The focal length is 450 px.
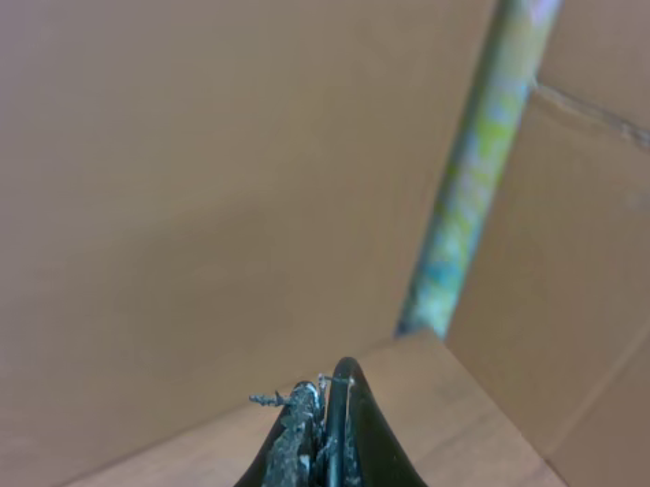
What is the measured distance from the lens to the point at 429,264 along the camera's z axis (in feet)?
2.086

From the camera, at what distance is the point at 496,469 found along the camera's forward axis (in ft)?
1.806

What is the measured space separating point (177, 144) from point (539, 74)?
362 millimetres

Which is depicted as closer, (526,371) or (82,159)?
(82,159)

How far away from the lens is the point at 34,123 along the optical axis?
286mm

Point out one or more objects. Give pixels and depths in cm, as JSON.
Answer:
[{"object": "greenish strip", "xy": [483, 149], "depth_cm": 51.7}, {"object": "cardboard wall", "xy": [155, 204], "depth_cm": 35.9}]

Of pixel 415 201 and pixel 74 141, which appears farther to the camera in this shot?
pixel 415 201

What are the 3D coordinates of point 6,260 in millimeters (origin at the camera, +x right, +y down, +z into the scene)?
(-231, 12, 329)

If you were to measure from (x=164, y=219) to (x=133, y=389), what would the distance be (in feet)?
0.706

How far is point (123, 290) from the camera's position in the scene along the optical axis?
0.396 meters

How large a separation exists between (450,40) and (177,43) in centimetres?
24.3

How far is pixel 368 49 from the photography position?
36.7cm

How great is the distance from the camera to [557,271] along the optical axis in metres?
0.495

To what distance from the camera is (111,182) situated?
0.332 meters

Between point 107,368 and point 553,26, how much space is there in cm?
54.6

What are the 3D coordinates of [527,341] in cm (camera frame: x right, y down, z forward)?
(26.1, 12.6, 55.9)

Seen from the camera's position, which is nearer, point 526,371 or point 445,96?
point 445,96

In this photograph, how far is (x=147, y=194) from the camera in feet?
1.151
